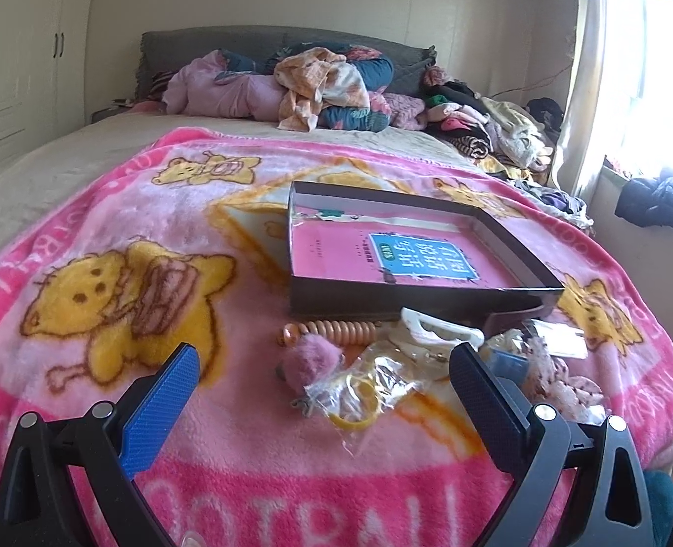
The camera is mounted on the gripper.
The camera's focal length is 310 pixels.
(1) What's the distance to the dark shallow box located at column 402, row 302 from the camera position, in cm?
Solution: 23.9 cm.
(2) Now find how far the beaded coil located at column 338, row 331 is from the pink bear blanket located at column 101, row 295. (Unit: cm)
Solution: 21.3 cm.
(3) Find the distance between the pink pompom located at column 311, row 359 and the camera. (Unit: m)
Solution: 0.173 m.
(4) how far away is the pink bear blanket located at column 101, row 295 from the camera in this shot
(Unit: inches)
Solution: 8.4 in.
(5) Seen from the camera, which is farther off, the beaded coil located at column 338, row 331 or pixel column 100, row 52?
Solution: Pixel column 100, row 52.
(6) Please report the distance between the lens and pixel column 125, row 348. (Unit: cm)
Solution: 18.7 cm.
